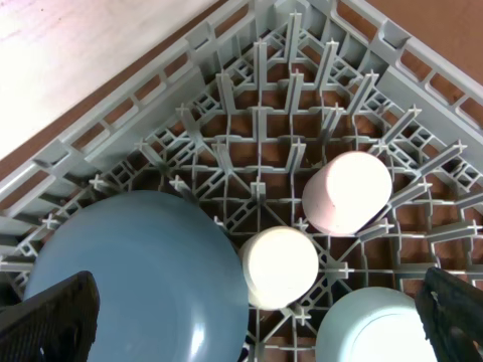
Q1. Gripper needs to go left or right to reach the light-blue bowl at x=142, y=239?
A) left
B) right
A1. A) left

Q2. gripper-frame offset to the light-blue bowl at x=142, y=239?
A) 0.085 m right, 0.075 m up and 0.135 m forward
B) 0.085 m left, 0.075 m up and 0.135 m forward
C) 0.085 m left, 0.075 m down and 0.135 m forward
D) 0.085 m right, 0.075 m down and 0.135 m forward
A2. C) 0.085 m left, 0.075 m down and 0.135 m forward

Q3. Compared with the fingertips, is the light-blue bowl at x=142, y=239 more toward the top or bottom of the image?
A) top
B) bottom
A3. A) top

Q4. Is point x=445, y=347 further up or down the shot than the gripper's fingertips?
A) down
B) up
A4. A) down

